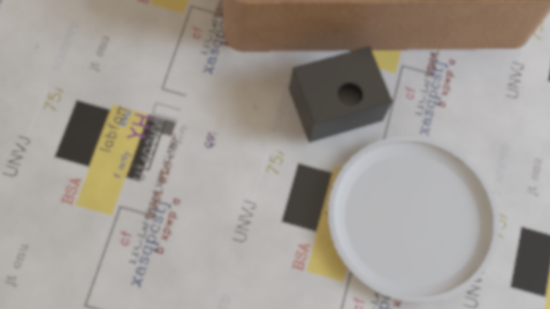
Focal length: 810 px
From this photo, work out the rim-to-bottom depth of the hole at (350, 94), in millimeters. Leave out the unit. 12
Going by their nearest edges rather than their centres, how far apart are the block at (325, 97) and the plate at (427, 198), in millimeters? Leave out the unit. 19
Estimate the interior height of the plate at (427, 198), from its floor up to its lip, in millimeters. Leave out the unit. 7
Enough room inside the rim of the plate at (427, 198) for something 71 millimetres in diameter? Yes
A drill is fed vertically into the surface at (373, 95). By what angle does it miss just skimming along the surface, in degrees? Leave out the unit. 89
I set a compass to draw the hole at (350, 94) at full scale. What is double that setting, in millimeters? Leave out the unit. 21
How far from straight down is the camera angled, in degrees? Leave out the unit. 21
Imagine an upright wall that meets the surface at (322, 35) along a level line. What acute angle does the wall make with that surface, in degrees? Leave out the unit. 0
